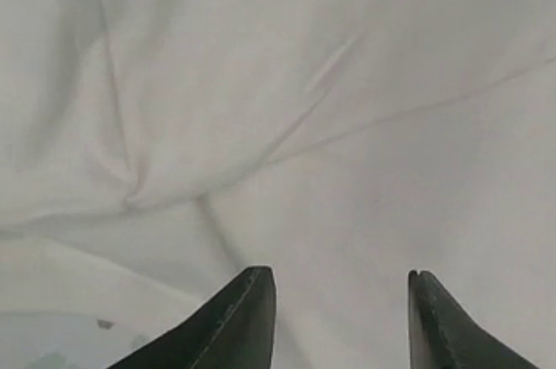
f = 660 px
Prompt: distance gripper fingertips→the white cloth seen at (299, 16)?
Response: roughly 5.3in

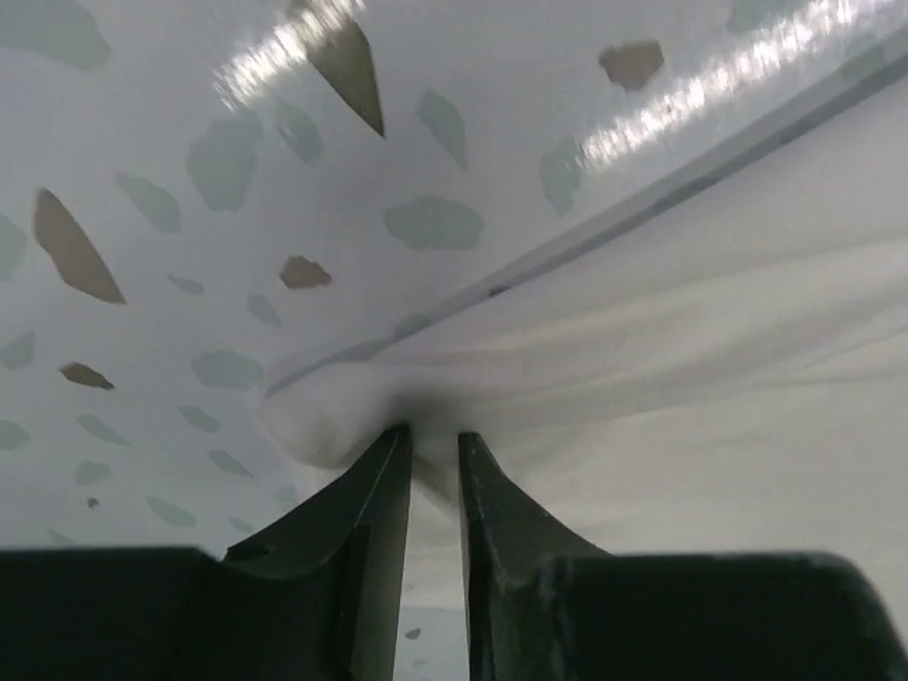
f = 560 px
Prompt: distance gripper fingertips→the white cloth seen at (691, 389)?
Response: roughly 2.7in

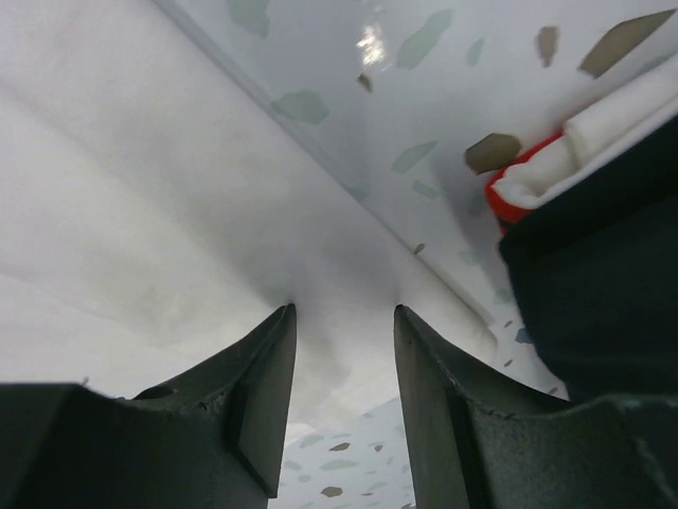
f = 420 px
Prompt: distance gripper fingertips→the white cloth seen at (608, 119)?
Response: roughly 3.9in

